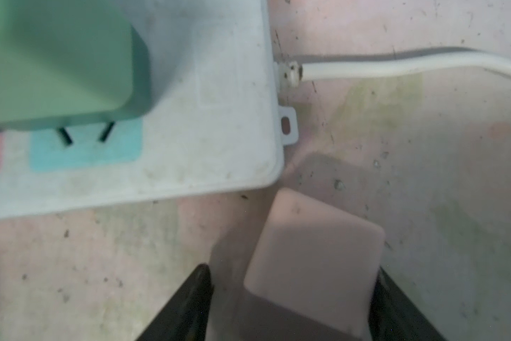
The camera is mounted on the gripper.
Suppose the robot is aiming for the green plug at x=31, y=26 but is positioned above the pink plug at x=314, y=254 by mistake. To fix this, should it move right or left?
Left
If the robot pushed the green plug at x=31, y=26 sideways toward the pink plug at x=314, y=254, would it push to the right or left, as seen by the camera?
Right
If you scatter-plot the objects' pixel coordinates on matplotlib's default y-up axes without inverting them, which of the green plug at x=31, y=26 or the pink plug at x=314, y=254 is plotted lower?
The green plug
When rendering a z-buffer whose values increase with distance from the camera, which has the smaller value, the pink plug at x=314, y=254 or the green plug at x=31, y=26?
The green plug
